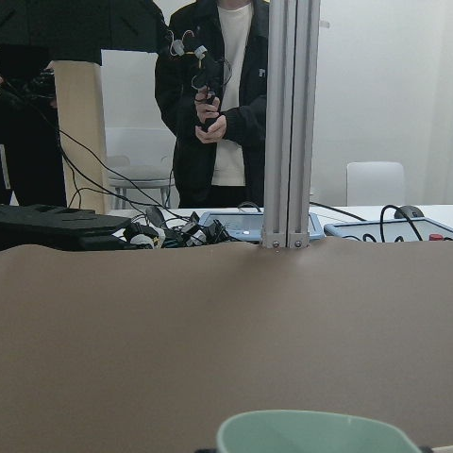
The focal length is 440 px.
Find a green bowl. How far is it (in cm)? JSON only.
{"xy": [260, 431], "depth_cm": 19.8}
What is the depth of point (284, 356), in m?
0.37
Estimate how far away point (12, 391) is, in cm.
31.3
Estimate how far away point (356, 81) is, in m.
2.62
